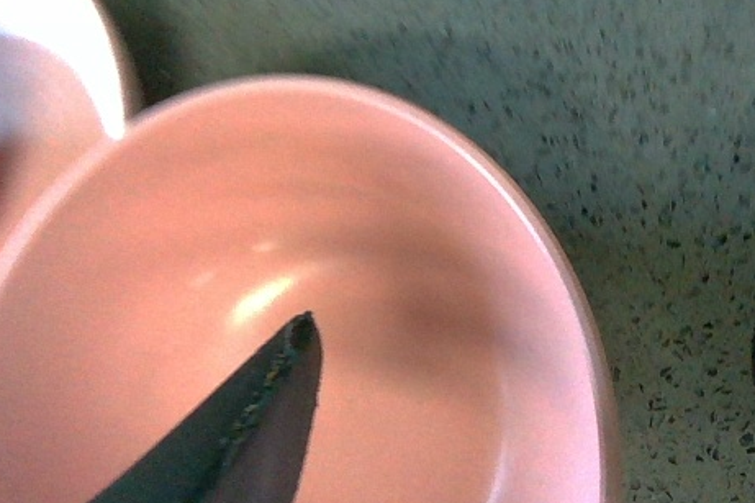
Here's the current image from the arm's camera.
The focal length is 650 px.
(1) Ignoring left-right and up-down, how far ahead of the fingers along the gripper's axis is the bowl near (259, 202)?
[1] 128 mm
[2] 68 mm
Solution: [2]
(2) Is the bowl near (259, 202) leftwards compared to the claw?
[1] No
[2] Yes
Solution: [2]
